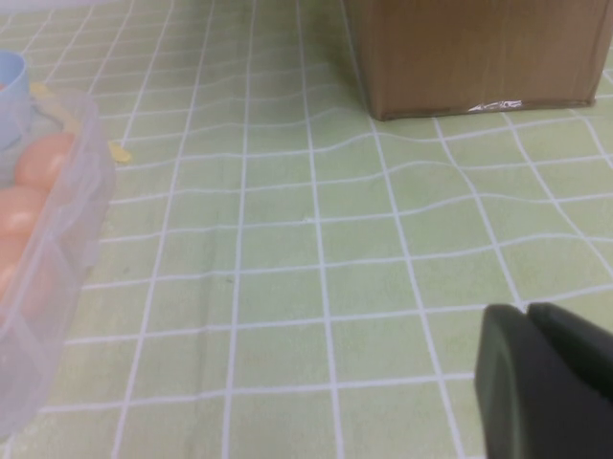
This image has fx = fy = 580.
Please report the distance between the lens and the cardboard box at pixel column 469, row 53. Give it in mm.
384 millimetres.
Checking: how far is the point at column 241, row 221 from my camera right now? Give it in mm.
353 millimetres.
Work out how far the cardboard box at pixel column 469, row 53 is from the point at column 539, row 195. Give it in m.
0.11 metres.
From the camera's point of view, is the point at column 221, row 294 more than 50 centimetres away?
No.
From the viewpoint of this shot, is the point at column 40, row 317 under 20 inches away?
Yes.
